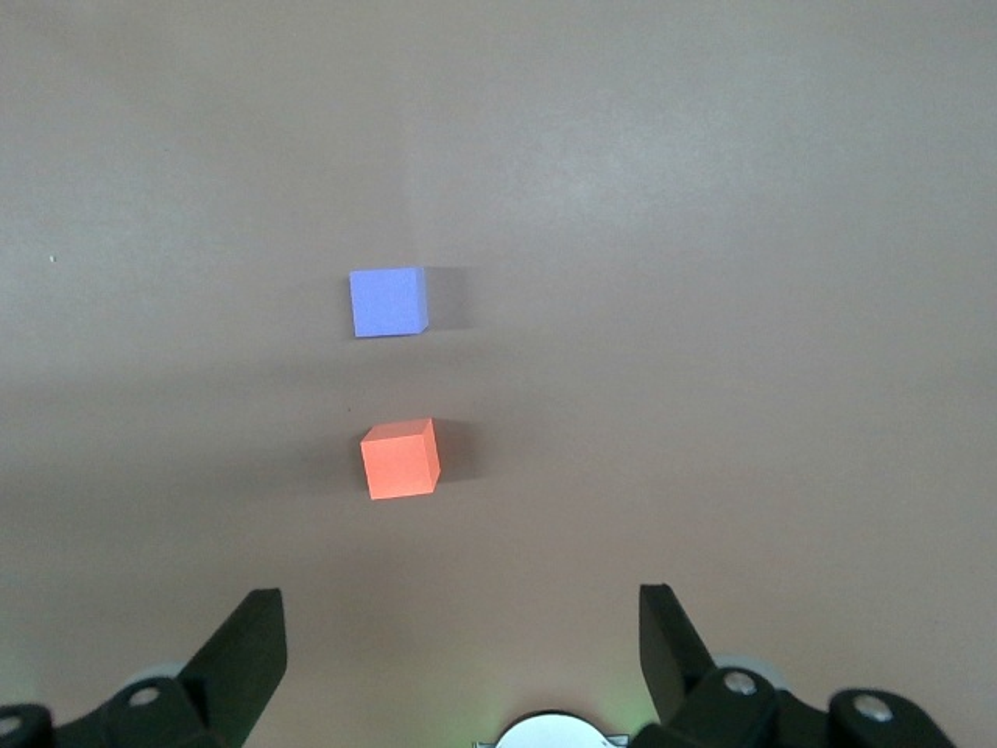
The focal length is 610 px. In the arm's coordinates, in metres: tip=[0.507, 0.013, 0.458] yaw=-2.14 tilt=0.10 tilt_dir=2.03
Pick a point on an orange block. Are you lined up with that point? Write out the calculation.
Orange block: pixel (399, 451)
Where the gripper would land: (509, 345)
Offset right in the image ≈ -0.104 m
Offset up in the image ≈ -0.092 m
Image right, in the arm's axes = (cos(yaw), sin(yaw)) = (cos(-2.14), sin(-2.14)) = (-0.539, -0.842)
Image up, in the arm's axes = (-sin(yaw), cos(yaw)) = (0.842, -0.539)
Move = offset right * image right + offset up * image up = -0.104 * (-0.539, -0.842) + (-0.092) * (0.842, -0.539) = (-0.021, 0.137) m
Target = tip + move = (0.507, 0.013) + (-0.021, 0.137) = (0.486, 0.150) m
Length of the move = sqrt((-0.021)^2 + 0.137^2) = 0.139 m
Lined up (within 0.02 m)? 0.139 >= 0.02, so no
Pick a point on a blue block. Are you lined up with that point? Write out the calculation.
Blue block: pixel (390, 295)
Where the gripper would land: (509, 345)
Offset right in the image ≈ -0.106 m
Offset up in the image ≈ 0.057 m
Image right, in the arm's axes = (cos(yaw), sin(yaw)) = (cos(-2.14), sin(-2.14)) = (-0.539, -0.842)
Image up, in the arm's axes = (-sin(yaw), cos(yaw)) = (0.842, -0.539)
Move = offset right * image right + offset up * image up = -0.106 * (-0.539, -0.842) + 0.057 * (0.842, -0.539) = (0.105, 0.059) m
Target = tip + move = (0.507, 0.013) + (0.105, 0.059) = (0.612, 0.072) m
Length of the move = sqrt(0.105^2 + 0.059^2) = 0.120 m
Lined up (within 0.02 m)? 0.120 >= 0.02, so no
